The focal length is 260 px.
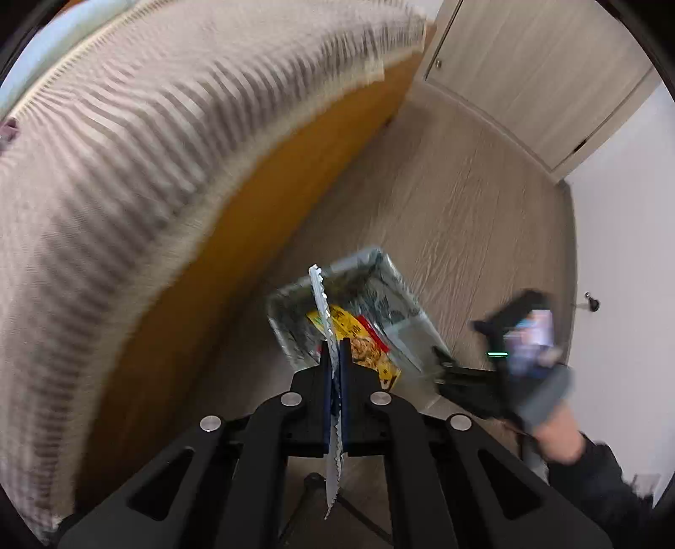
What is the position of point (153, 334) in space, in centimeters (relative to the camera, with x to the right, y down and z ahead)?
(-17.5, 4.8, 20.5)

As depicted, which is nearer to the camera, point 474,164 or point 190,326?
point 190,326

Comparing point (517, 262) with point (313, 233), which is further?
point (517, 262)

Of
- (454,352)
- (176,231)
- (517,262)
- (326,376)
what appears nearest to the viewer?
(326,376)

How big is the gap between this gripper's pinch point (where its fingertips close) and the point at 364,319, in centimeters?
39.4

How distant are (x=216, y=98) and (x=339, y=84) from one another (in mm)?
171

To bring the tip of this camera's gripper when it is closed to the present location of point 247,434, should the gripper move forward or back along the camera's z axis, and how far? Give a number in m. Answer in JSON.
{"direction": "back", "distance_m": 0.069}

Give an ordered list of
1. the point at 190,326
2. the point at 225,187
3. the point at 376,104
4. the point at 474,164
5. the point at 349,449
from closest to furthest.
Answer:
the point at 349,449
the point at 225,187
the point at 190,326
the point at 376,104
the point at 474,164

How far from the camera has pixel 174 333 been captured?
25.3 centimetres

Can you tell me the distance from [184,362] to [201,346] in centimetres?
5.1

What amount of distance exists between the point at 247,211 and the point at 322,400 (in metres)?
0.239

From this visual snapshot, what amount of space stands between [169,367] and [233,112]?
12.11 inches

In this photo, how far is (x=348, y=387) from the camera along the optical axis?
88 millimetres

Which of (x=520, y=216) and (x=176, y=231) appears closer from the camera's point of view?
(x=176, y=231)

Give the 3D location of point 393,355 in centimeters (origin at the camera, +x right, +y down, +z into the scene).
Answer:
(11.7, 14.0, 49.3)

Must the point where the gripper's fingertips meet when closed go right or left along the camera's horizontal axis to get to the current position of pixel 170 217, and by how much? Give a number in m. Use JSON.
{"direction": "left", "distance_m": 0.115}

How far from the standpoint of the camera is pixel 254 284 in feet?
1.675

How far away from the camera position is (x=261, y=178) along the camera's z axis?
0.816ft

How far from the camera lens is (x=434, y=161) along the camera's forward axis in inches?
29.81

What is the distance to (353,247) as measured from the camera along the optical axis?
0.615m

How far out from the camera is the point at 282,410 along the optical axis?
0.235 ft

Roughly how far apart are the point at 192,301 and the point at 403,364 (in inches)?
15.74

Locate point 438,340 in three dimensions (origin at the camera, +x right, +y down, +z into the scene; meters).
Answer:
(0.166, 0.089, 0.382)

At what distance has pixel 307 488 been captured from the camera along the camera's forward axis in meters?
0.433

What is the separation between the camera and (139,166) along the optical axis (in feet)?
0.382

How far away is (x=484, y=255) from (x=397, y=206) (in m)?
0.299

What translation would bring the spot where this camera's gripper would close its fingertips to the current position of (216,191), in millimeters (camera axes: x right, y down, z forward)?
(-92, -108, 50)
